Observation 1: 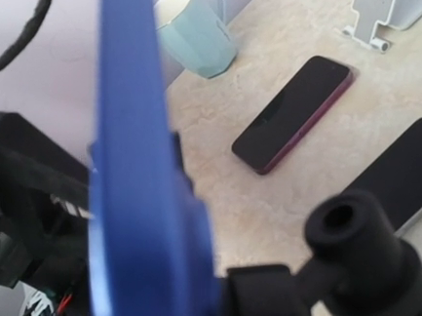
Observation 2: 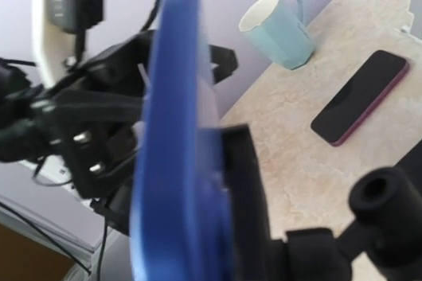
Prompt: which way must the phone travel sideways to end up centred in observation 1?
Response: left

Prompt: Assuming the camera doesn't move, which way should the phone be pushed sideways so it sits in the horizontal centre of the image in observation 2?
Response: left

